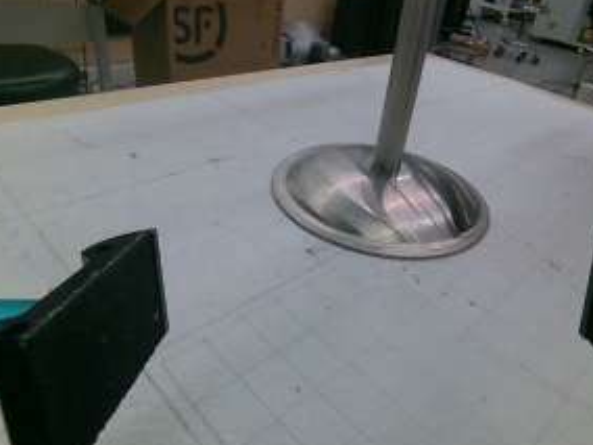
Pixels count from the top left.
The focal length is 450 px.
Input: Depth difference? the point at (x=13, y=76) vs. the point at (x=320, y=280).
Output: 794 millimetres
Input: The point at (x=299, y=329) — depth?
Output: 202 millimetres
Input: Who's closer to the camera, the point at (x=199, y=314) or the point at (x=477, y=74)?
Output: the point at (x=199, y=314)
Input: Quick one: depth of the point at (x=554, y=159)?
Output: 406 millimetres
